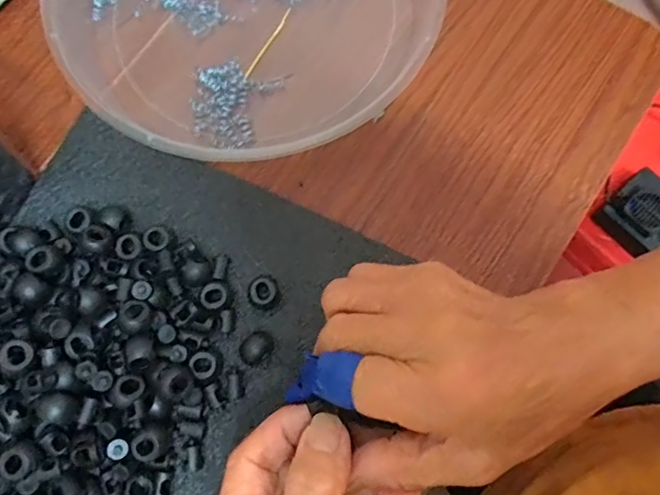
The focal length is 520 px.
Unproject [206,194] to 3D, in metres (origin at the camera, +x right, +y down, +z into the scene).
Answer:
(-0.072, -0.031, 0.300)

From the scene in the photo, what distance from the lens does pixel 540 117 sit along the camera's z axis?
31.6 cm

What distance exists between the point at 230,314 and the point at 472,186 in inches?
6.24

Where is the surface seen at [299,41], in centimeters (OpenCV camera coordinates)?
(-2.0, -13.2, 33.0)

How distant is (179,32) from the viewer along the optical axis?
0.333 metres

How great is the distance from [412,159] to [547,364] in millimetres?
154

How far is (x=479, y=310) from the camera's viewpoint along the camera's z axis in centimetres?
20.3

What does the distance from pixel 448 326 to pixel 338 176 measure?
14.7 centimetres

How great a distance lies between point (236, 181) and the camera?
0.301 metres

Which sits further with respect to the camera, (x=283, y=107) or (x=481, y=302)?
(x=283, y=107)

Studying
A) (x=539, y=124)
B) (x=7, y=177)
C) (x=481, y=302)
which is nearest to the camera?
(x=481, y=302)

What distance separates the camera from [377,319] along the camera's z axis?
0.205 metres

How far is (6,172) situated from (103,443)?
0.509 ft

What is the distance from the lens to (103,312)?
0.269 meters

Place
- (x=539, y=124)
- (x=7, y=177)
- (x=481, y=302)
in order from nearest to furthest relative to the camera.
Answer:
(x=481, y=302) < (x=7, y=177) < (x=539, y=124)

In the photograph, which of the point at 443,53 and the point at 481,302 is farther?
the point at 443,53

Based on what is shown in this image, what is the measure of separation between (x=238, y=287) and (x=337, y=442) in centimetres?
11.3

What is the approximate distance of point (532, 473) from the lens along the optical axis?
0.324 meters

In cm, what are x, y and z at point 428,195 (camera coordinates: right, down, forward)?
(5.9, -3.1, 30.8)

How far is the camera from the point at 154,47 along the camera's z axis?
33.1 cm

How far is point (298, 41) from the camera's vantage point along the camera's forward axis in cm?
33.1

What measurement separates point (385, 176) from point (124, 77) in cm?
17.6

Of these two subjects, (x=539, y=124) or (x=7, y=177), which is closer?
(x=7, y=177)
